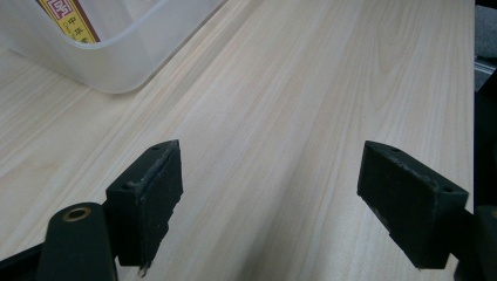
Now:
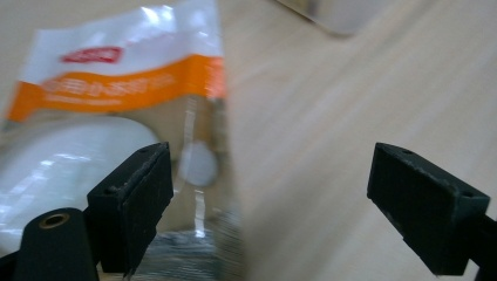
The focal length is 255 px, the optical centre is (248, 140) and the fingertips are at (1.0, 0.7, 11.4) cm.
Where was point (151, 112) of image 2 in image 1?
out of view
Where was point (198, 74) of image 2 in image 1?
out of view
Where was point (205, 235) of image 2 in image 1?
out of view
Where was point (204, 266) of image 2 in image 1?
out of view
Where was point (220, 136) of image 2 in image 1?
out of view
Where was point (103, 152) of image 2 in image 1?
out of view
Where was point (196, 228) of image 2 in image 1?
out of view
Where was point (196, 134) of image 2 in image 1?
out of view
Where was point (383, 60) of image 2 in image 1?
[174, 111]
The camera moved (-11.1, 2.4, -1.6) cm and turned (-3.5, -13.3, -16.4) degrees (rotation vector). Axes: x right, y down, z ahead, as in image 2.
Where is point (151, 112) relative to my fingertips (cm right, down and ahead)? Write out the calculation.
Same point in image 1: out of view, so can't triangulate
Depth by eye ≈ 17.0 cm
Right of the camera = (x - centre x) * depth / focal length = (151 - 248) * 17.0 / 255 = -6.5 cm
Down from the camera = (y - centre y) * depth / focal length = (112 - 140) * 17.0 / 255 = -1.9 cm
Offset = (right, down, depth) - fingertips = (-6.5, -1.9, 17.0) - (1.0, 0.7, 11.4) = (-7.5, -2.6, 5.6) cm
Between the fingers? no
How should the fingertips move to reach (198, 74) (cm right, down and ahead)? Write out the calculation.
Same point in image 1: out of view, so can't triangulate
Depth by eye ≈ 18.3 cm
Right of the camera = (x - centre x) * depth / focal length = (198 - 248) * 18.3 / 255 = -3.6 cm
Down from the camera = (y - centre y) * depth / focal length = (74 - 140) * 18.3 / 255 = -4.7 cm
Offset = (right, down, depth) - fingertips = (-3.6, -4.7, 18.3) - (1.0, 0.7, 11.4) = (-4.6, -5.4, 6.9) cm
Between the fingers? no
